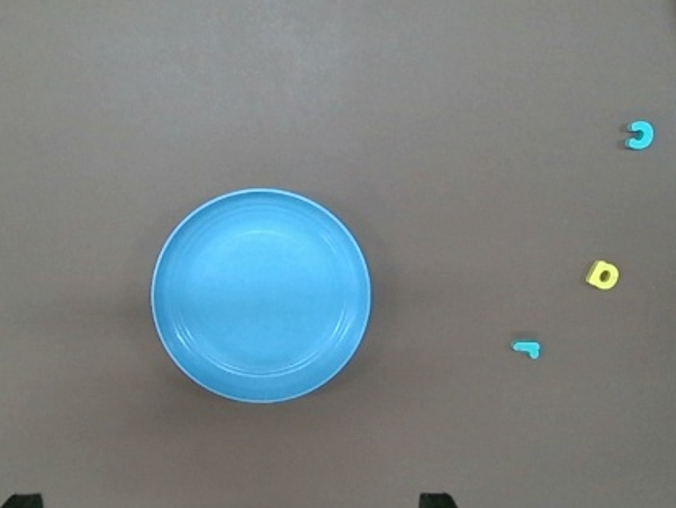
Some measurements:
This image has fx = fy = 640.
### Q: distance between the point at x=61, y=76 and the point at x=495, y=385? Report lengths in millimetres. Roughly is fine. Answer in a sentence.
The actual distance between the point at x=61, y=76 and the point at x=495, y=385 is close to 497mm.

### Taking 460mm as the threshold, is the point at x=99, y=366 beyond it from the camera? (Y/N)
Y

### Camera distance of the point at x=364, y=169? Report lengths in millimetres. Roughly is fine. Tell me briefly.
From the lens, the point at x=364, y=169 is about 586mm away.

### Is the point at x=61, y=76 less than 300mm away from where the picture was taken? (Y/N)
N

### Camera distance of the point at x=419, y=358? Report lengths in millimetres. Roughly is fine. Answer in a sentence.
Looking through the camera, the point at x=419, y=358 is about 621mm away.

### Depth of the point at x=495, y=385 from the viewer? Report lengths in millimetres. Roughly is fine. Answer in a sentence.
Judging by eye, the point at x=495, y=385 is 635mm from the camera.

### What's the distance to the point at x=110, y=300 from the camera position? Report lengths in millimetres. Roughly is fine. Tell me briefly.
The point at x=110, y=300 appears at a camera distance of 573mm.

